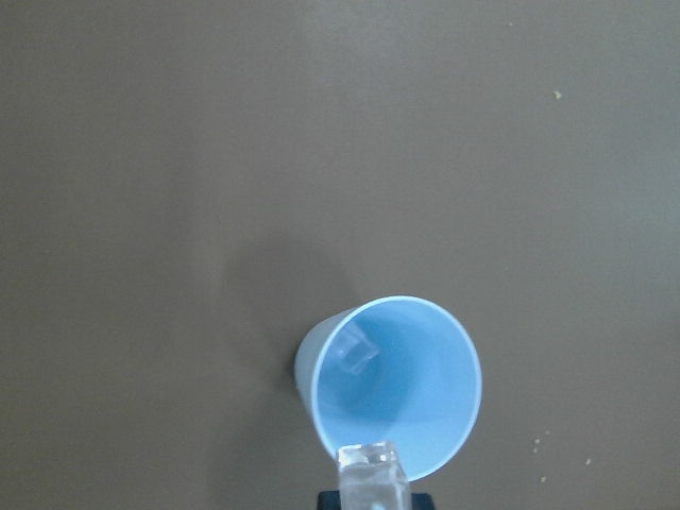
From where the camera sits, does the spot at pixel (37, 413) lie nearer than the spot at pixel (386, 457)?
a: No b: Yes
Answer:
a
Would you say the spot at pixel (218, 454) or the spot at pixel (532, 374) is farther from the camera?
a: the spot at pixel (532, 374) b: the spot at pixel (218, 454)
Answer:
a
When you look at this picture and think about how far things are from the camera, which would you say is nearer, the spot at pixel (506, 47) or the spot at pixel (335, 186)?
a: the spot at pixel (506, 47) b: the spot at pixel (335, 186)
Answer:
b
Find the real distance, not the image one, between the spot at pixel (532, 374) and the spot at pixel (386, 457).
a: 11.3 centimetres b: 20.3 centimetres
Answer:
b
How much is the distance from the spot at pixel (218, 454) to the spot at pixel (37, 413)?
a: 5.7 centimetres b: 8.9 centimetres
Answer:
b
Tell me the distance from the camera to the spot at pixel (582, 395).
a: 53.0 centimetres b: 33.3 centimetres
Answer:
b
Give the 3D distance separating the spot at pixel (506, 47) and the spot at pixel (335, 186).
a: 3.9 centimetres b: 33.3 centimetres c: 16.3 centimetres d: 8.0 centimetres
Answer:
c
